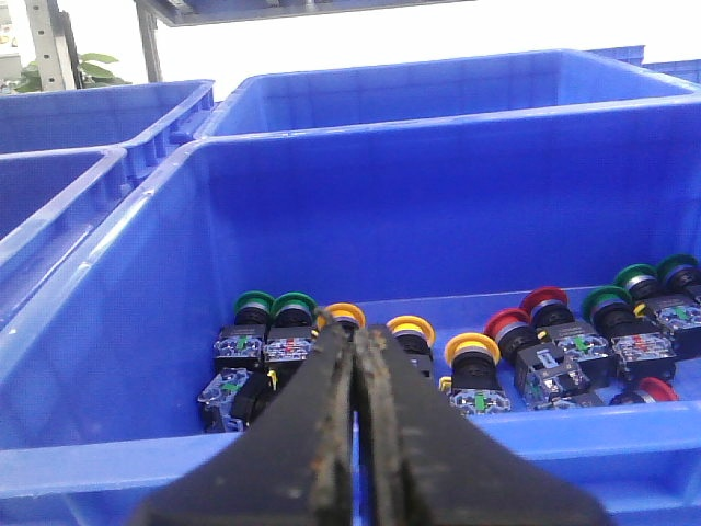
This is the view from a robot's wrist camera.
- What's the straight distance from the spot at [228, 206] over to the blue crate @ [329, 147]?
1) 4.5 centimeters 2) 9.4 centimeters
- 2
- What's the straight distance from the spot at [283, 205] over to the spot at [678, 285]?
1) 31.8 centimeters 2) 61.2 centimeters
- 1
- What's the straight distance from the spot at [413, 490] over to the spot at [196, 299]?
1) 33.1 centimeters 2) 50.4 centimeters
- 1
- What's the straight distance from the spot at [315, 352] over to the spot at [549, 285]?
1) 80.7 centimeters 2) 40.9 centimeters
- 2
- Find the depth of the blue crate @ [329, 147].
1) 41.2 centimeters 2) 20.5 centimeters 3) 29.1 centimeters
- 1
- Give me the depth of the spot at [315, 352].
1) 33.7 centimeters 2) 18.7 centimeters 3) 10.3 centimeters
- 3
